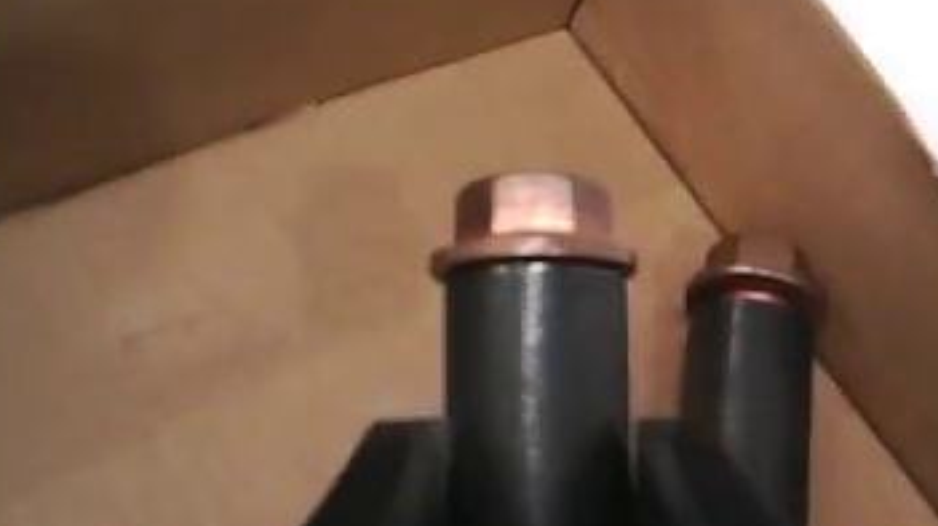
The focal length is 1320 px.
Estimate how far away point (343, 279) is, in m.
0.194
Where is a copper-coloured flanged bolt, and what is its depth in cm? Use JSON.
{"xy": [525, 212], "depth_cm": 12.1}
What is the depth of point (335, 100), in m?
0.210
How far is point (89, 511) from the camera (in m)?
0.167
